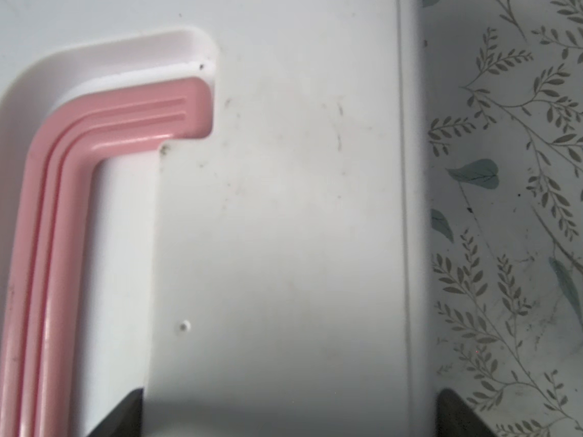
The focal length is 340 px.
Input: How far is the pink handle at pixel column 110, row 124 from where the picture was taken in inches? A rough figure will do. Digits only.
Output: 4
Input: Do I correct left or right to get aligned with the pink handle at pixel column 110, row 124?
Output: left
